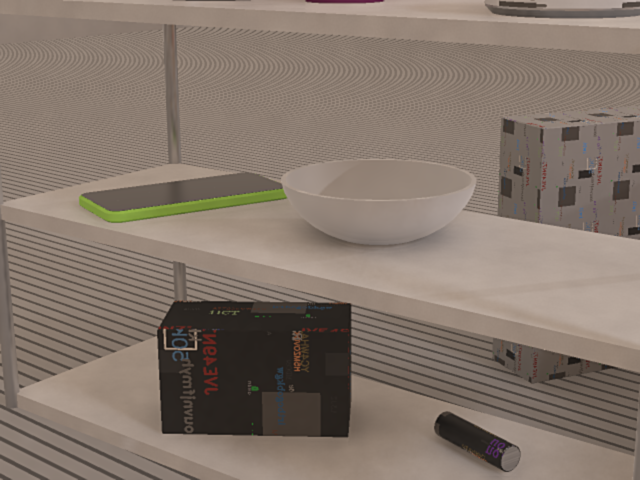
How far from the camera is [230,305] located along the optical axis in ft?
2.630

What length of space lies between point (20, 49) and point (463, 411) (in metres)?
2.888

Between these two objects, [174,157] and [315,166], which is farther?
[174,157]

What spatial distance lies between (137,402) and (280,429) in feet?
0.405

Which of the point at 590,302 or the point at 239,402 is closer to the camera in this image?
the point at 590,302

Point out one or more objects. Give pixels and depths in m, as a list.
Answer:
- box (255, 368): 0.758 m
- battery (477, 441): 0.729 m

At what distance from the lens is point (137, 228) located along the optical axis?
73.9 centimetres

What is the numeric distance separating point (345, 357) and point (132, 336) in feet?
0.998

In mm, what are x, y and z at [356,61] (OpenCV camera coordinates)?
(100, -487, 3048)

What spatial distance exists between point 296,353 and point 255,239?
0.091 meters

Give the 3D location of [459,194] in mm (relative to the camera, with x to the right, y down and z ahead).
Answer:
(84, -27, 675)

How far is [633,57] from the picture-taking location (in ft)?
10.161

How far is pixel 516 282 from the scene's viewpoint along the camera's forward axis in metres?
0.621

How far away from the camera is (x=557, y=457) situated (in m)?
0.738

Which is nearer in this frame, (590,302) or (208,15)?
(590,302)

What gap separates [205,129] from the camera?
6.641 ft

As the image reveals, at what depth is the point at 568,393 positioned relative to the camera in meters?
0.866

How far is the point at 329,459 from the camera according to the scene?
73.7 cm
